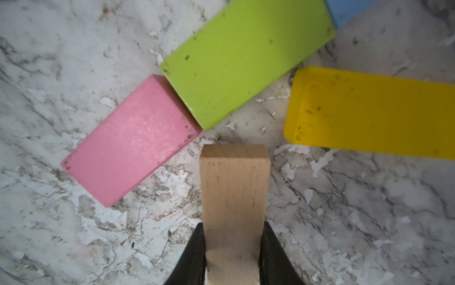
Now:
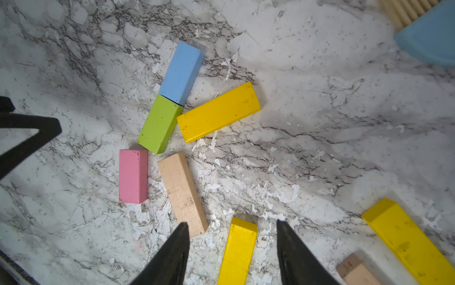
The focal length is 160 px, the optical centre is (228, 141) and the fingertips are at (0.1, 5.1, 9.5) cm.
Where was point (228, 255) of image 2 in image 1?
out of view
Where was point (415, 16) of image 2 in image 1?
out of view
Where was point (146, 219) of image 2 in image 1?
[117, 222]
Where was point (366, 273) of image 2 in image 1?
out of view
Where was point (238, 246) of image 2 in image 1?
out of view
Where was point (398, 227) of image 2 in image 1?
out of view
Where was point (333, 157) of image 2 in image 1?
out of view
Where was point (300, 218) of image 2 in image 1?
out of view
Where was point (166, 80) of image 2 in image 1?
out of view
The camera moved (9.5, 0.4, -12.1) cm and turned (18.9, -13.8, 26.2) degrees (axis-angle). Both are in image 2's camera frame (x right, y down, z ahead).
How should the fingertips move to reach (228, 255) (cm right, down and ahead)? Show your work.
Match in image 1: out of view, so can't triangulate
Estimated depth ≈ 17.5 cm
Right of the camera ≈ 0.0 cm
Down from the camera ≈ 11.6 cm
From the fingertips = (right, down, depth) − fingertips = (0.0, 11.6, 17.5) − (0.1, 5.1, 9.5) = (-0.1, 6.5, 8.0) cm
Is that point where the fingertips would close? no
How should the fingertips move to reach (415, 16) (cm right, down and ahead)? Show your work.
Match in image 1: out of view, so can't triangulate
Estimated depth ≈ 15.0 cm
Right of the camera ≈ 17.6 cm
Down from the camera ≈ -11.0 cm
From the fingertips = (right, down, depth) − fingertips = (17.6, -11.0, 15.0) − (0.1, 5.1, 9.5) = (17.5, -16.1, 5.5) cm
Is that point where the fingertips would close? no
